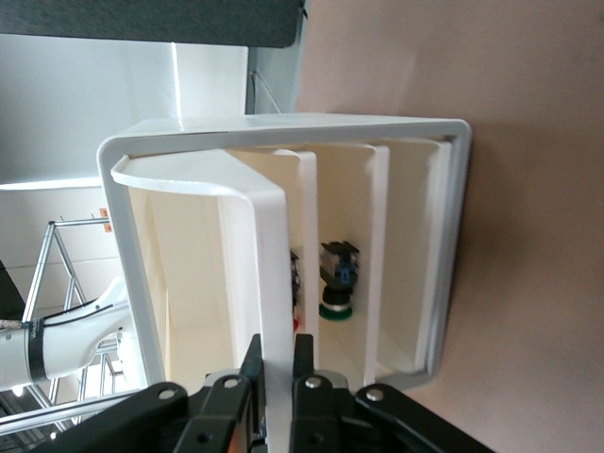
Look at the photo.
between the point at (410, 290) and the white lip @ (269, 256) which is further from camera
the point at (410, 290)
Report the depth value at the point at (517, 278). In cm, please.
29.3 centimeters
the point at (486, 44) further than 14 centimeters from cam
yes
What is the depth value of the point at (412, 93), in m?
0.393 meters
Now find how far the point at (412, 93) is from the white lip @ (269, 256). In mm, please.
334 millimeters
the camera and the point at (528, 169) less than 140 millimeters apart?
no
